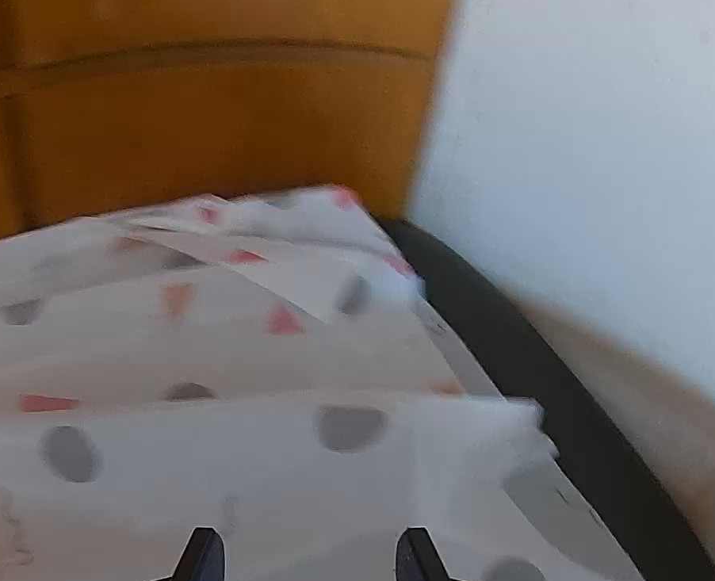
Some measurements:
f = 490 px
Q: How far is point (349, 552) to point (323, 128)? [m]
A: approximately 0.364 m
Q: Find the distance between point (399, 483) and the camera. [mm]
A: approximately 206 mm
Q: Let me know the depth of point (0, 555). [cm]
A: approximately 16.1 cm
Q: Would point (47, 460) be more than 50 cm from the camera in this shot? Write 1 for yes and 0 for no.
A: 0
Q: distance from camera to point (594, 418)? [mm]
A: approximately 325 mm
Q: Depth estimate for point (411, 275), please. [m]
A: approximately 0.378 m
